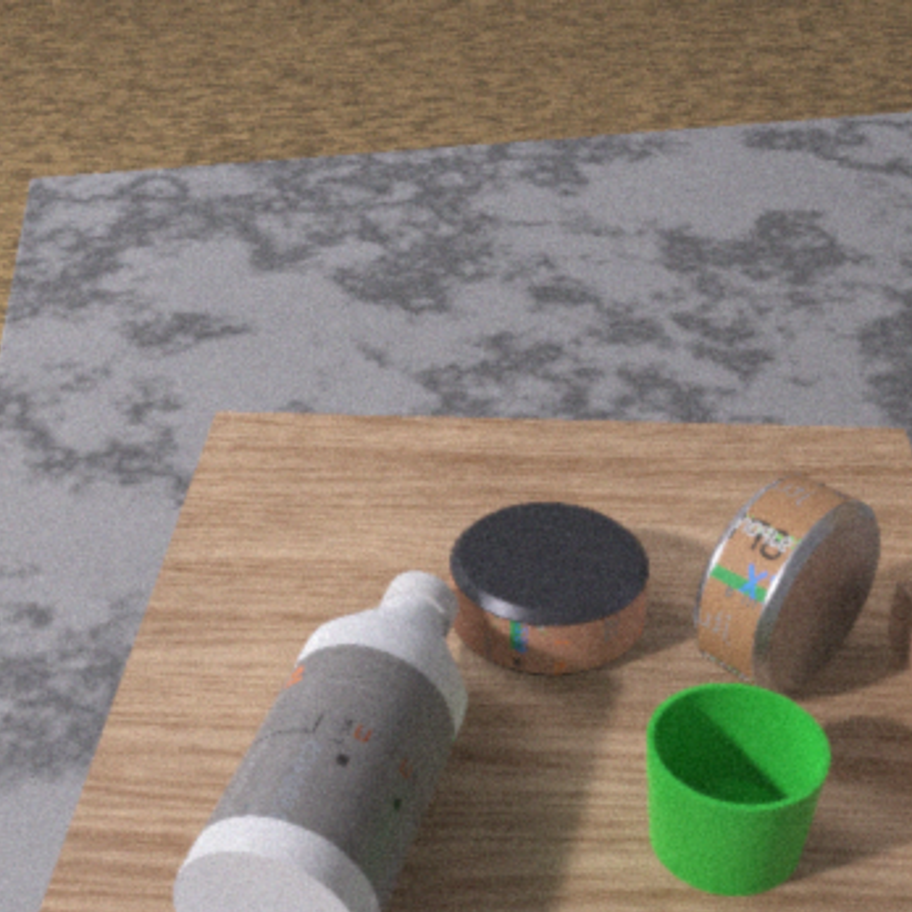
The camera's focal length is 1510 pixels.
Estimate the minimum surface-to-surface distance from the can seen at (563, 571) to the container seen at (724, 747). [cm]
6.7

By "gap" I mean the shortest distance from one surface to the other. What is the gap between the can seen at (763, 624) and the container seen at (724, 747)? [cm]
2.7

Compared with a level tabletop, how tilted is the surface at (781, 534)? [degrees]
27

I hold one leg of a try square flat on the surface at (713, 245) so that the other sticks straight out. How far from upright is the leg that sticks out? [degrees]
0

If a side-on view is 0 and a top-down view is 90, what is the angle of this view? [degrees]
33

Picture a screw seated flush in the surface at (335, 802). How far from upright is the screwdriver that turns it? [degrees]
25

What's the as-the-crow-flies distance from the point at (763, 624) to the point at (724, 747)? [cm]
4.9

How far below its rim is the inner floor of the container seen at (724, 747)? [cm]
4.2

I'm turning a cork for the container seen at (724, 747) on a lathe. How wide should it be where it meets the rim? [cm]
5.8

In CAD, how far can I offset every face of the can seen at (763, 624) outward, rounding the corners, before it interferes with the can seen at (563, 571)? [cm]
2.9

